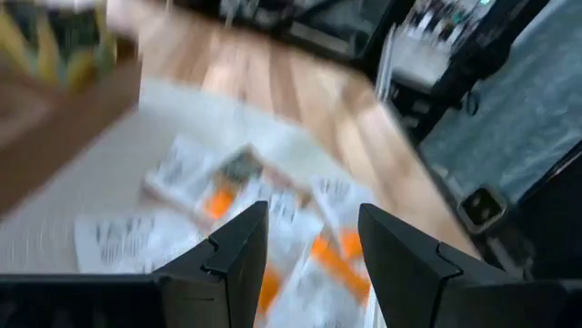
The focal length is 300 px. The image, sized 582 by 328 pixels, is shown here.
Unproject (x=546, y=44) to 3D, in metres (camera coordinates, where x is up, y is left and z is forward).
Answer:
(0.799, -1.662, 1.910)

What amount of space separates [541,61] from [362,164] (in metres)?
2.322

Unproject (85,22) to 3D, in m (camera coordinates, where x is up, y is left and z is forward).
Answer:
(0.102, 0.147, 0.206)

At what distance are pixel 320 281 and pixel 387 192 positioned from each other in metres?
0.167

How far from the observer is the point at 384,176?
361 mm

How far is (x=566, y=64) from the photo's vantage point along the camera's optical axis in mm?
1809

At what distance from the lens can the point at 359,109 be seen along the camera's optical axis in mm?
499

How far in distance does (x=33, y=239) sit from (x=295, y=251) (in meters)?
0.155

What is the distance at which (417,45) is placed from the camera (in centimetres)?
65.1

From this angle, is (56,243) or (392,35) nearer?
(56,243)

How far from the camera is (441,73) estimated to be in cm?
69.5

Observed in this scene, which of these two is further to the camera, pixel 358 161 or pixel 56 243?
pixel 358 161

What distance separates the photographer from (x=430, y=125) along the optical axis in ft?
2.504

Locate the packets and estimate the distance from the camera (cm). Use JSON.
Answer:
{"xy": [246, 195], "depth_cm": 23.4}

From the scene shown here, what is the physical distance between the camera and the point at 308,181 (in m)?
0.291

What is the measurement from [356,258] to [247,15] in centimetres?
53.0

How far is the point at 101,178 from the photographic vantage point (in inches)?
8.08

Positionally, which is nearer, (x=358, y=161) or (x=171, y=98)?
(x=171, y=98)
